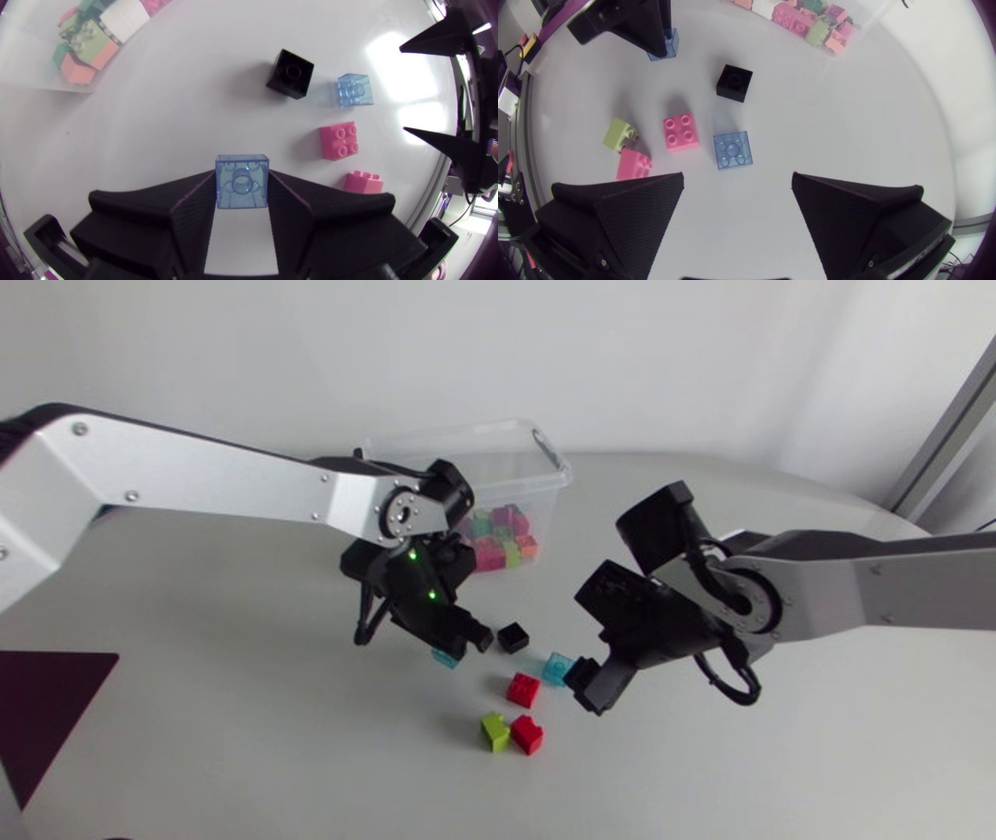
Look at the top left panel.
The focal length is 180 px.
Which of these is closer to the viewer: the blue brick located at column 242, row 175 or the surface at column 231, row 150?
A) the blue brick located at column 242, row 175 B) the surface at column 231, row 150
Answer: A) the blue brick located at column 242, row 175
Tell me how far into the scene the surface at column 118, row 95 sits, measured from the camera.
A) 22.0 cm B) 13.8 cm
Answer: B) 13.8 cm
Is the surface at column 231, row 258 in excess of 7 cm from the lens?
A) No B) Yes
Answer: B) Yes
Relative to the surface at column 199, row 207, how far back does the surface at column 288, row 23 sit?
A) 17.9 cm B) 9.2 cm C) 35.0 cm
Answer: B) 9.2 cm
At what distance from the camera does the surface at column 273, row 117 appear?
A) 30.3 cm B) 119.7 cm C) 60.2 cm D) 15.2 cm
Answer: D) 15.2 cm
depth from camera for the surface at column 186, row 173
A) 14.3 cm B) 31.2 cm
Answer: A) 14.3 cm
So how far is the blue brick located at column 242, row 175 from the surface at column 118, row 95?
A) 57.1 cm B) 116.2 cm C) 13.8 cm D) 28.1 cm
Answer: C) 13.8 cm
